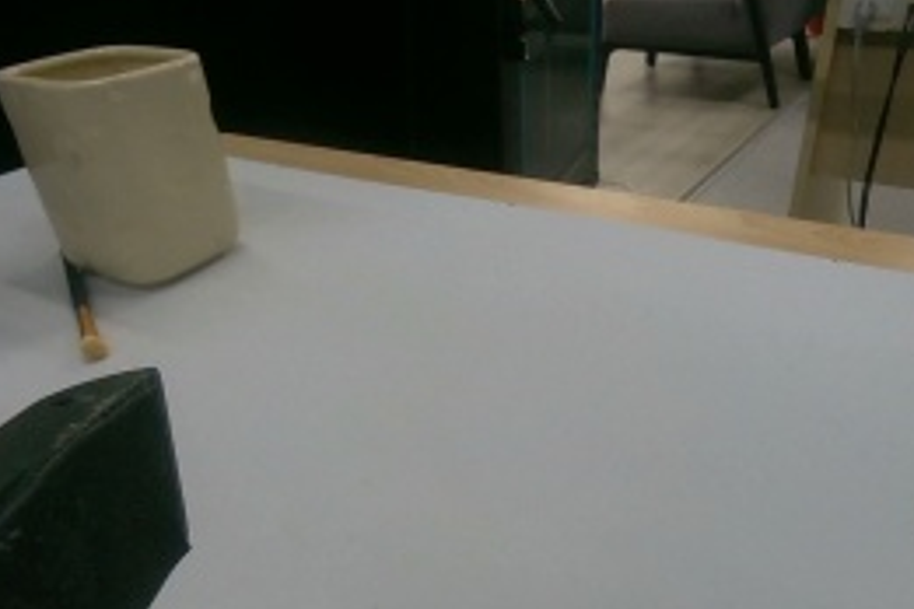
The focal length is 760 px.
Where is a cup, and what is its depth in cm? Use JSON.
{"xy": [120, 159], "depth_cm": 37.4}
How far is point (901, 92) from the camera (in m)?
1.359
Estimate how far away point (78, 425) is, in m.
0.072
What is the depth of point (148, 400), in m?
0.082
